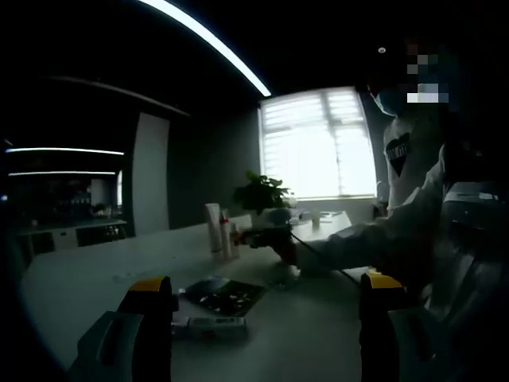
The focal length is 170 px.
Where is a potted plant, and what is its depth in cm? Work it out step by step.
Position in the image: (264, 194)
Endpoints: (242, 208), (279, 180)
Apparent size = sqrt((279 - 242)^2 + (208 - 180)^2) = 46 px
Real size: about 30.3 cm
Depth = focal length * real size / apparent size = 170 * 30.3 / 46 = 112.0 cm
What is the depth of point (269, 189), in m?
1.046
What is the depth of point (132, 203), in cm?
214.9
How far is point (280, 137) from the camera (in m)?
2.514
